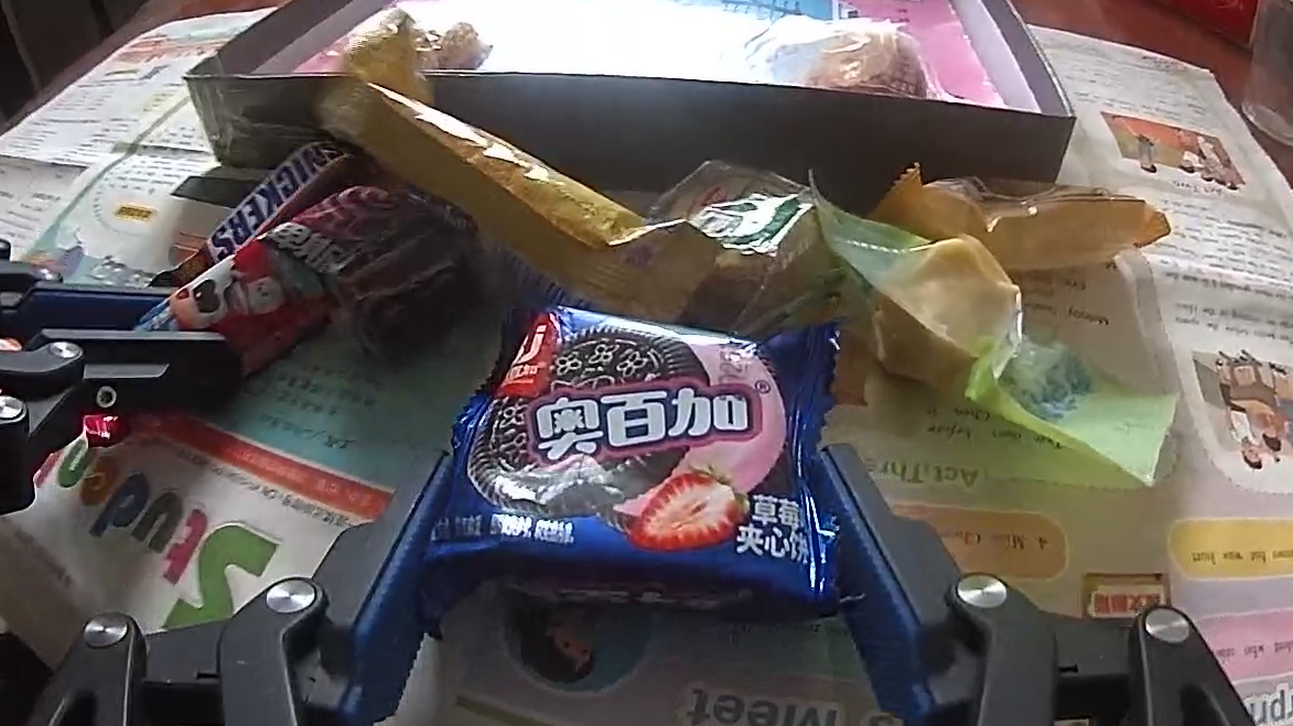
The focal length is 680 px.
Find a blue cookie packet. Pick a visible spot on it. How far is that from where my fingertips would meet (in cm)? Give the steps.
Where the fingertips would meet: pixel (644, 471), depth: about 12.9 cm
Blue cookie packet: pixel (637, 462), depth: about 10.0 cm
Forward = object depth - fingertip depth = 10.0 - 12.9 = -2.9 cm
Right of the fingertips: about -0.1 cm
Down from the fingertips: about -1.0 cm
Straight-line distance = sqrt(forward^2 + right^2 + down^2) = sqrt((-2.9)^2 + (-0.1)^2 + (-1.0)^2) = 3.1 cm
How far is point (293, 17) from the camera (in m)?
0.270
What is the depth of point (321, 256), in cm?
15.0
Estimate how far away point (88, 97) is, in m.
0.341
